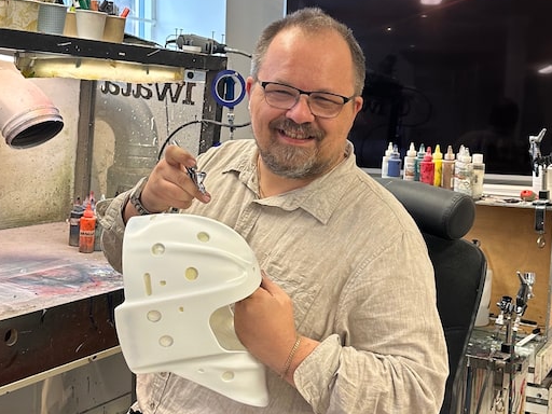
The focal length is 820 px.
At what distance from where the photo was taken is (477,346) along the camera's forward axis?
84.9 inches

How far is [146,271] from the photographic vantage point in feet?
4.20

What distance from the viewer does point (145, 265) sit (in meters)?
1.28

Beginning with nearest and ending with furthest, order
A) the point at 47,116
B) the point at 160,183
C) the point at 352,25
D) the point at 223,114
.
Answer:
the point at 160,183, the point at 47,116, the point at 223,114, the point at 352,25

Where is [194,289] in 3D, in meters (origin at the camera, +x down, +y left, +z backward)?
(0.13, 0.13, -1.26)

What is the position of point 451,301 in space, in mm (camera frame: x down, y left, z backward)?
(187, -347, -1631)

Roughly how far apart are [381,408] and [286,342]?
0.60 ft

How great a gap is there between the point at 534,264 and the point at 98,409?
1.75 m

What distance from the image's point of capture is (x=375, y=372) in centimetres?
130

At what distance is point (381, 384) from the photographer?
1296 millimetres

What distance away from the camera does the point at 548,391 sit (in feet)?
6.95

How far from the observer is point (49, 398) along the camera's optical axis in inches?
113

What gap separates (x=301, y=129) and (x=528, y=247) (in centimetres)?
108

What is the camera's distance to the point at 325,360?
50.9 inches

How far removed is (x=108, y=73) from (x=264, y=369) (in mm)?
1167

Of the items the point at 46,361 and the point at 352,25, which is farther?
the point at 352,25

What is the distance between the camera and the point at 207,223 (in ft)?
4.22

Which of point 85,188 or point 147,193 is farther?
point 85,188

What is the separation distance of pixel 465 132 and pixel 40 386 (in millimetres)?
2113

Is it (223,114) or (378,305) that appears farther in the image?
(223,114)

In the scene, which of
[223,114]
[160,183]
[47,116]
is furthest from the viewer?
[223,114]

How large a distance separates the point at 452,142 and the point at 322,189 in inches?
91.6

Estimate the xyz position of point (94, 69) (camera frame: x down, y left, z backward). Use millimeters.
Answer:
(-362, 480, -2179)
